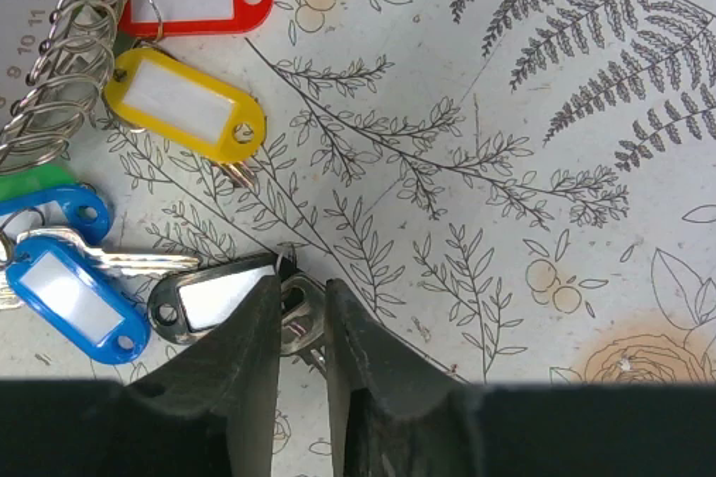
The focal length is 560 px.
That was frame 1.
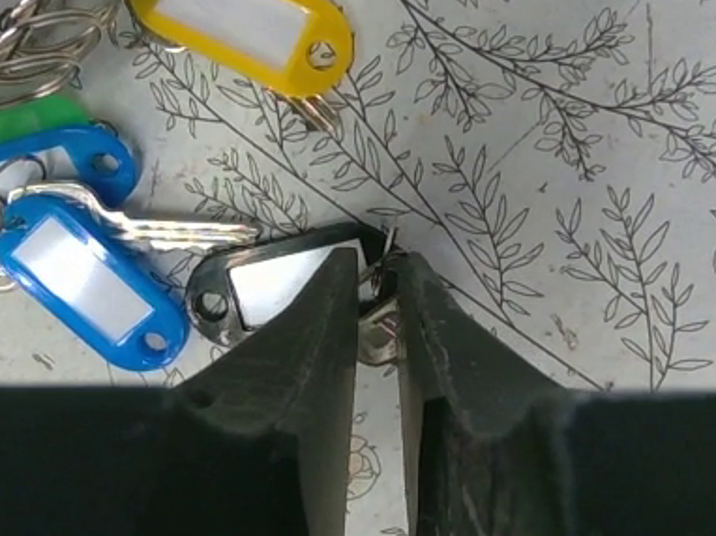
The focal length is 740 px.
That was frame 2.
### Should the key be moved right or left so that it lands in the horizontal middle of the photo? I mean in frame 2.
right

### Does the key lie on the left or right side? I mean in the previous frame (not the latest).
left

